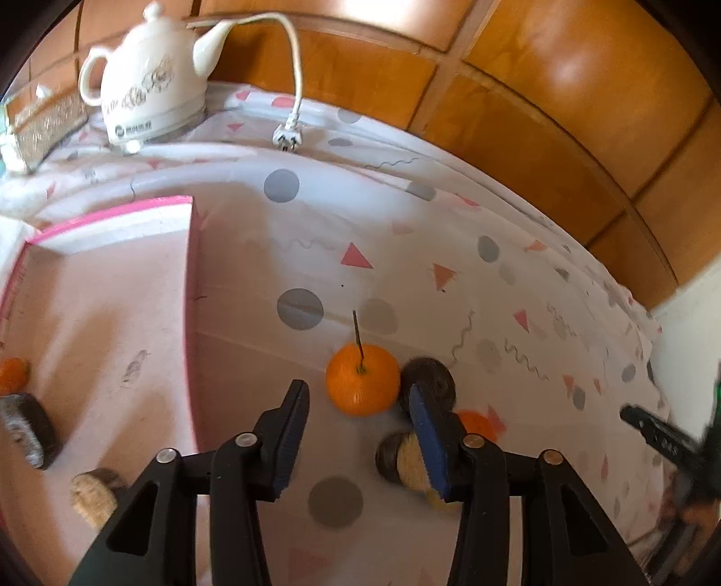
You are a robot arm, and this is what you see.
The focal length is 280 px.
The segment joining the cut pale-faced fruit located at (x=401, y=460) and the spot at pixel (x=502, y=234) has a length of 26.6cm.
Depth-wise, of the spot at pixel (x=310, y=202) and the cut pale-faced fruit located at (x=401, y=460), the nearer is the cut pale-faced fruit located at (x=401, y=460).
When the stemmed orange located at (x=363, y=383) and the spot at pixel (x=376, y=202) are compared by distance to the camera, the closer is the stemmed orange located at (x=363, y=383).
